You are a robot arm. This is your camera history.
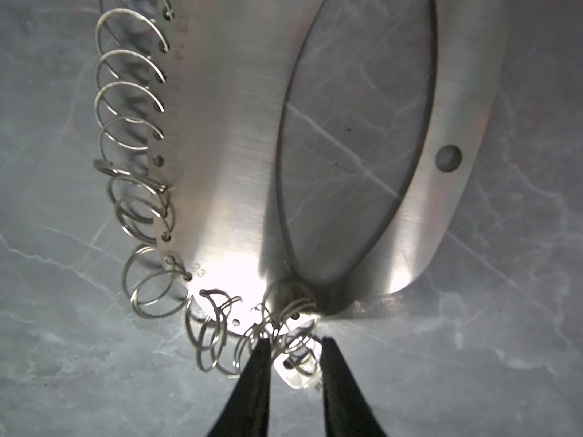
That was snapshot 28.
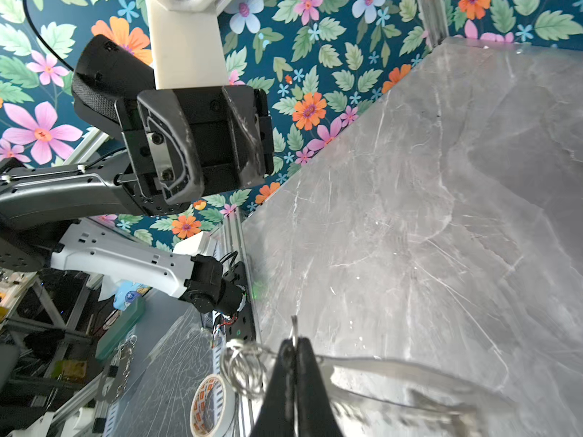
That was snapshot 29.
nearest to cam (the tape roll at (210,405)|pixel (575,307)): pixel (575,307)
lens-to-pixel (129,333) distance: 794 mm
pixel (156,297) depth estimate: 804 mm
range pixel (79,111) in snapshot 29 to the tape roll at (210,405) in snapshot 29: 492 mm
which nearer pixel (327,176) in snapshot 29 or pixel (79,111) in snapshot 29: pixel (79,111) in snapshot 29
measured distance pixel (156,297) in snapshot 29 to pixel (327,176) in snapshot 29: 655 mm
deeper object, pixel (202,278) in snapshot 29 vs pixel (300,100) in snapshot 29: pixel (300,100) in snapshot 29
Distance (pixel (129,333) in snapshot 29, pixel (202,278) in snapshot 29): 521 mm
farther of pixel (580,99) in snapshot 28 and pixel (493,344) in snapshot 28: pixel (493,344) in snapshot 28
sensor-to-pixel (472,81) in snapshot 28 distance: 83 mm
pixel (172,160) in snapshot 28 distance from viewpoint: 99 mm
